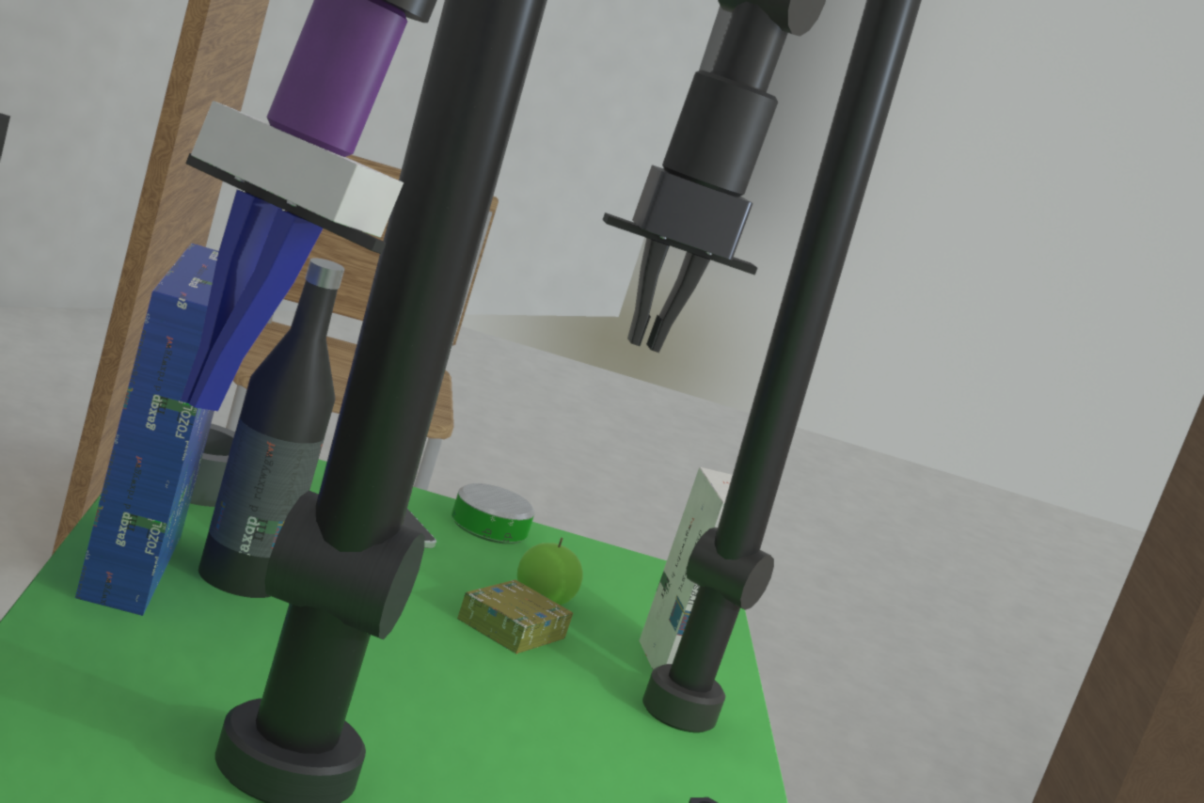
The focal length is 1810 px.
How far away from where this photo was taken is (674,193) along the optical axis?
4.087ft

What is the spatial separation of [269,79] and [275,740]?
417.8cm

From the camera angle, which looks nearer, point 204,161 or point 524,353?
point 204,161

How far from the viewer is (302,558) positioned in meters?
1.252

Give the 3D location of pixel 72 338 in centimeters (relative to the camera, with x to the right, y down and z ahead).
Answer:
(-139.7, -16.5, 478.8)

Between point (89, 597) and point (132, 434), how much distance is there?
147mm

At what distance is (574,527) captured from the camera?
4602 mm

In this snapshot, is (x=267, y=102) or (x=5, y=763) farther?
(x=267, y=102)

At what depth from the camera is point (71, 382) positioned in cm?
447.6

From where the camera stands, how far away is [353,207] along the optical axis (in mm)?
834

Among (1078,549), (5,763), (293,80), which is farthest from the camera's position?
(1078,549)

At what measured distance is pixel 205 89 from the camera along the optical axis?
3.363m

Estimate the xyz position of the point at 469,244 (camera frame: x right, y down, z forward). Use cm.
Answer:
(-8.6, -10.2, 118.2)

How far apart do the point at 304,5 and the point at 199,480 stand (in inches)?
146.13

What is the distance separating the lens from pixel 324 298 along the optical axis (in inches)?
60.84

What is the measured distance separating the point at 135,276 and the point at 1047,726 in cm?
238.2

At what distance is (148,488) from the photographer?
1.468 meters

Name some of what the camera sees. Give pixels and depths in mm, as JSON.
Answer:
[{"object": "can", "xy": [493, 513], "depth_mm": 1896}, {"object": "box", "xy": [514, 616], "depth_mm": 1665}]
